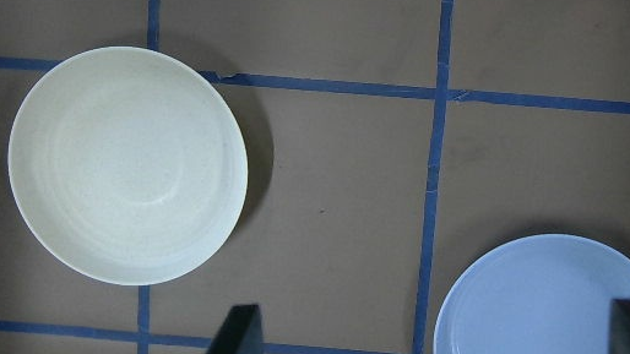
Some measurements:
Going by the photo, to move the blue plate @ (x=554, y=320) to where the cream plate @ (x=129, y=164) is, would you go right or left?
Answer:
left
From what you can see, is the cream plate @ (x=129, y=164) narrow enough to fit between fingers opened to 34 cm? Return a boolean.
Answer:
true
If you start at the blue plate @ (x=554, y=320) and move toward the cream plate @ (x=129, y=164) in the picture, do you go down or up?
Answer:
up
